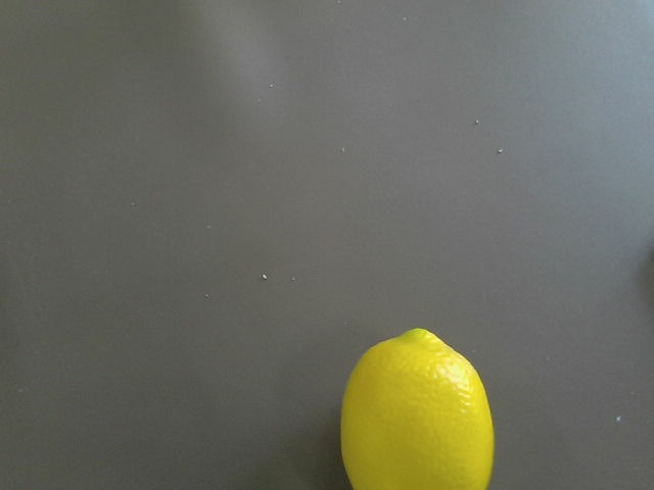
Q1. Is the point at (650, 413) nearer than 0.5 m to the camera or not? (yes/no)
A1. Yes.

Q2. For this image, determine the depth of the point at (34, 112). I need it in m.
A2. 0.310 m.

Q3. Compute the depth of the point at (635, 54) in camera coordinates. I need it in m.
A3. 0.340 m.

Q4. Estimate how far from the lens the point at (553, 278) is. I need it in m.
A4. 0.275 m.

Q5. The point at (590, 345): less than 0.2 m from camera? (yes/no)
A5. No.

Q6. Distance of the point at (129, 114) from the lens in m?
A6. 0.311 m.

